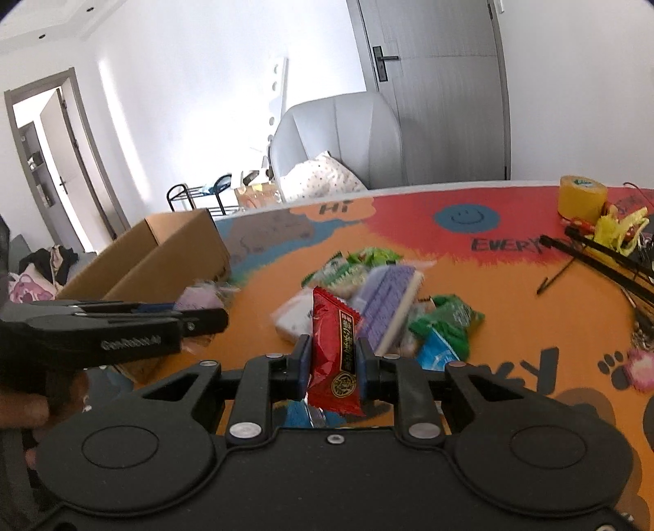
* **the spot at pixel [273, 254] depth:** 43 centimetres
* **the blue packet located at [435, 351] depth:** 20 centimetres
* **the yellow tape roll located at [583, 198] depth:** 31 centimetres
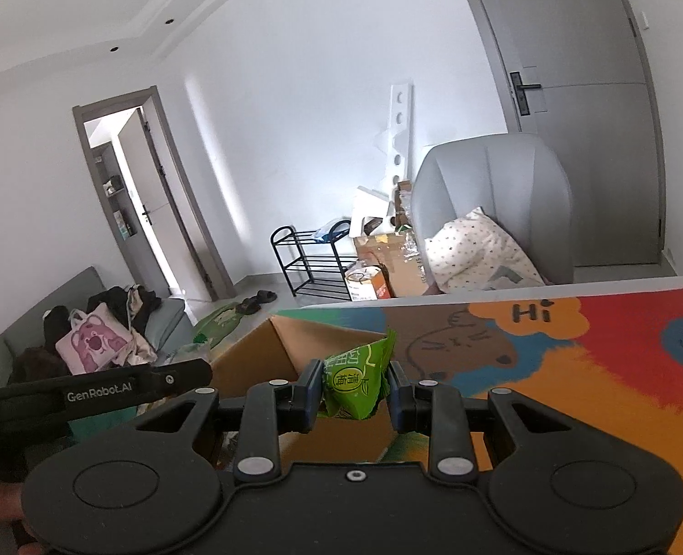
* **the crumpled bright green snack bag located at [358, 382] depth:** 12 centimetres
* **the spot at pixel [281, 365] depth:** 38 centimetres
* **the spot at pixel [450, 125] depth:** 164 centimetres
